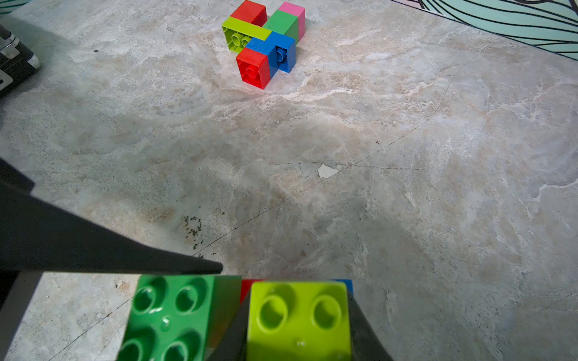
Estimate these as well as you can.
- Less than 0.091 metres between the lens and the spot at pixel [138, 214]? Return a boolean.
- false
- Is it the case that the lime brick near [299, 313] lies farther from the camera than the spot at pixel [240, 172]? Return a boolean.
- false
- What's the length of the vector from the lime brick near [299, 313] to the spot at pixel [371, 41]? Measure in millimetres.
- 342 millimetres
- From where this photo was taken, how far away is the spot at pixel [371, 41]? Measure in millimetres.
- 295 millimetres
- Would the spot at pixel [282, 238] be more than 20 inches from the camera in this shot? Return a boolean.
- false
